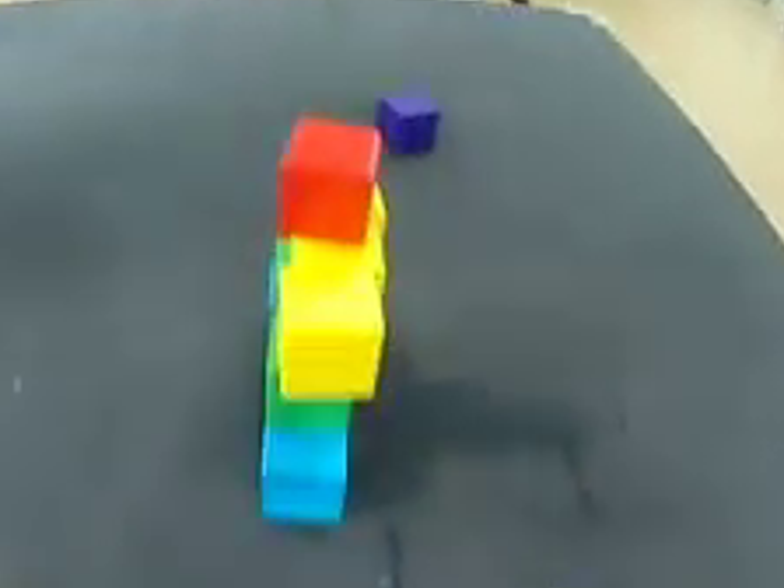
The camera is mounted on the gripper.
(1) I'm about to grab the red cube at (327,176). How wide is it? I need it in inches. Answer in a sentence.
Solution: For the red cube at (327,176), the width is 1.2 in.
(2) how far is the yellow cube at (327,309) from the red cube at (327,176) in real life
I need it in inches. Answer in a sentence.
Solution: Measured in 3D, the distance from the red cube at (327,176) to the yellow cube at (327,309) is 1.7 in.
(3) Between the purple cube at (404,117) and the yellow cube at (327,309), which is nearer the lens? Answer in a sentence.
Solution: Between the yellow cube at (327,309) and the purple cube at (404,117), the one that comes first in depth is the yellow cube.
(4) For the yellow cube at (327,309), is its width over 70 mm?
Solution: No
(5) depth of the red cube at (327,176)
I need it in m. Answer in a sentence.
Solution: Along the camera's viewing axis, the red cube at (327,176) is 0.228 m out.
